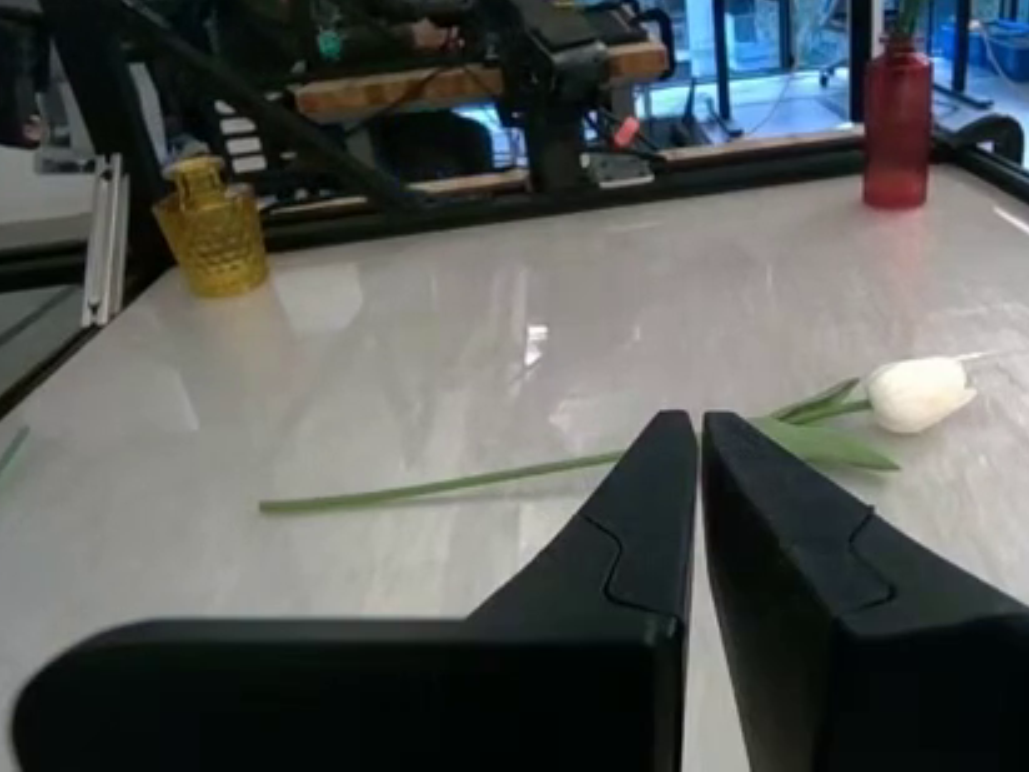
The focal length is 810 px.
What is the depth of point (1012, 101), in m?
4.39
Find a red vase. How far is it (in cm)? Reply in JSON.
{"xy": [895, 126], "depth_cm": 64.2}
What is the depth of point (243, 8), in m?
1.80
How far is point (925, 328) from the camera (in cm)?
47.7
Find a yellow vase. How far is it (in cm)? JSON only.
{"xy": [206, 233], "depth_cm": 61.6}
